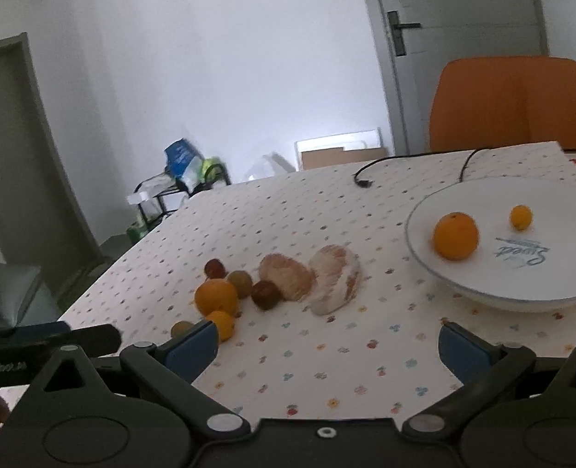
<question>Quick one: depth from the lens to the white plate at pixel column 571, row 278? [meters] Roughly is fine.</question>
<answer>0.20</answer>
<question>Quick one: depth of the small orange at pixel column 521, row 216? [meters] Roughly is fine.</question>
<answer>0.26</answer>
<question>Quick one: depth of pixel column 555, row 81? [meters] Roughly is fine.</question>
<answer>0.52</answer>
